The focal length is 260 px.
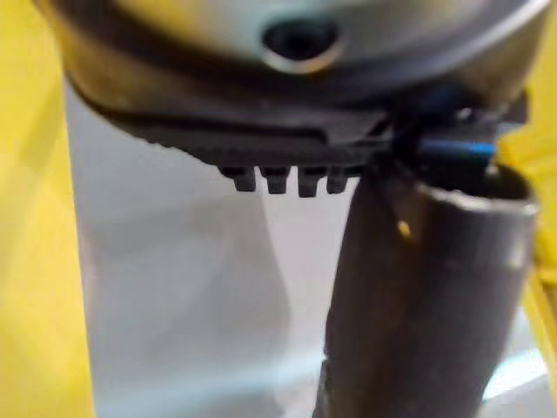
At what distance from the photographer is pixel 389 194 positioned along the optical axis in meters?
0.05

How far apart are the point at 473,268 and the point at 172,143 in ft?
0.21

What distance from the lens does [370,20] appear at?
4.4 cm

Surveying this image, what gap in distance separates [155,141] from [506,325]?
7.9cm

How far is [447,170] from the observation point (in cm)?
5.0

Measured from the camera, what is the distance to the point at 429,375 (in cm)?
5.0

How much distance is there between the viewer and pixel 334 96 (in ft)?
0.16

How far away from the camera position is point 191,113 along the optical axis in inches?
1.99

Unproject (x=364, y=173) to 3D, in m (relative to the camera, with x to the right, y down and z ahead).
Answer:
(0.017, -0.011, 0.061)

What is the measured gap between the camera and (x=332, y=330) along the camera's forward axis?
0.07 metres

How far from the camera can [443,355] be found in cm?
4.8

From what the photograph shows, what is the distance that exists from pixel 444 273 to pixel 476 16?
0.04m

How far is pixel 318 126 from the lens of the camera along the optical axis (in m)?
0.05

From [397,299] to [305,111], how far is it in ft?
0.13

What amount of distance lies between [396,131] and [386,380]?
5.2cm

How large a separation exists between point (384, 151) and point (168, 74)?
44 millimetres

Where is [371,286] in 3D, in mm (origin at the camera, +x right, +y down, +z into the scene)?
(17, 14, 55)

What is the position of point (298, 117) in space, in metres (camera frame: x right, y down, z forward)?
(0.002, -0.020, 0.051)
